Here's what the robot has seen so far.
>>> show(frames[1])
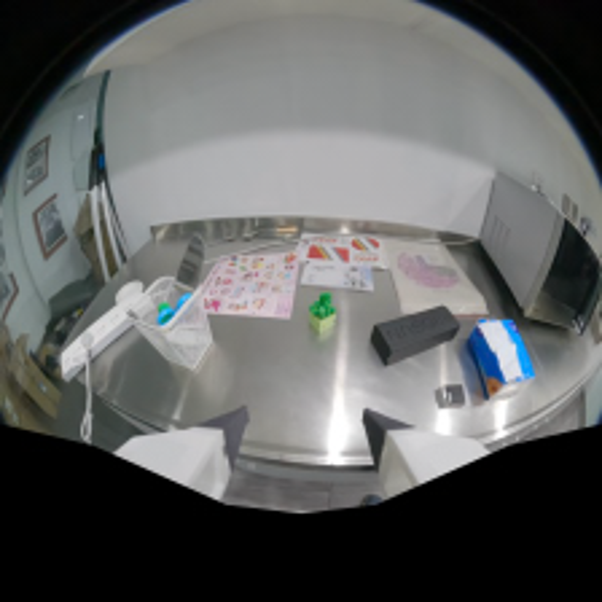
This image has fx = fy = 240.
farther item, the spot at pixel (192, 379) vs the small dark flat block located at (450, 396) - The spot at pixel (192, 379)
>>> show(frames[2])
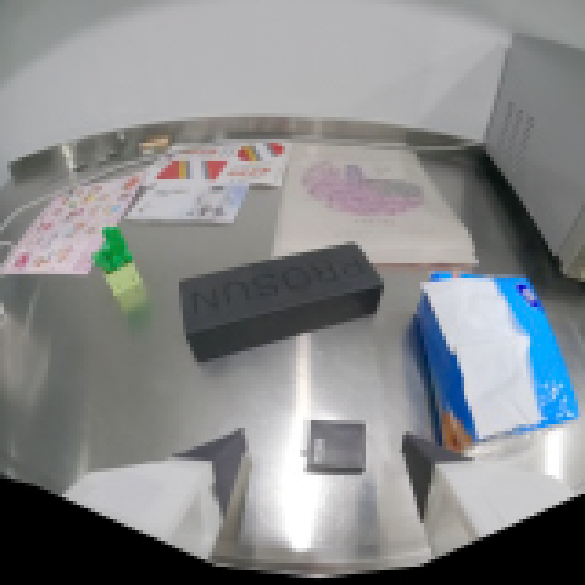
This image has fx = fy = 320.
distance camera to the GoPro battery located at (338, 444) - 184 millimeters
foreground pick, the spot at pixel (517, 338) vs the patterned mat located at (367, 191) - The spot at pixel (517, 338)
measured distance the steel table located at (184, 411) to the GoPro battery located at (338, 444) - 110 millimeters
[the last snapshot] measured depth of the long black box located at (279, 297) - 234 millimeters
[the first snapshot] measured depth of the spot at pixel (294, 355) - 355 millimeters
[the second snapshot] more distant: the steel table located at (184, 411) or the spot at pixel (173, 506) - The steel table located at (184, 411)
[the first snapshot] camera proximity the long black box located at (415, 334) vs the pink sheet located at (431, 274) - The long black box
